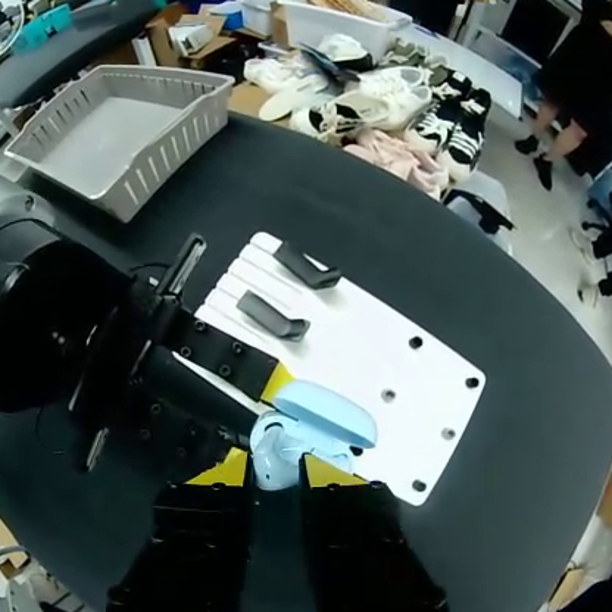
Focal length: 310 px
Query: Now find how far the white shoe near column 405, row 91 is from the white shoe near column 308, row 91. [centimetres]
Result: 27.3 cm.
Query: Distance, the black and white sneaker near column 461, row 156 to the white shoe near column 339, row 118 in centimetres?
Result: 32.8 cm.
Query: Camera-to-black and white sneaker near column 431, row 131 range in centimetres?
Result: 60.0 cm.
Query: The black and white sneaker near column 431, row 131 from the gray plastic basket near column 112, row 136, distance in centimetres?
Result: 73.7 cm.
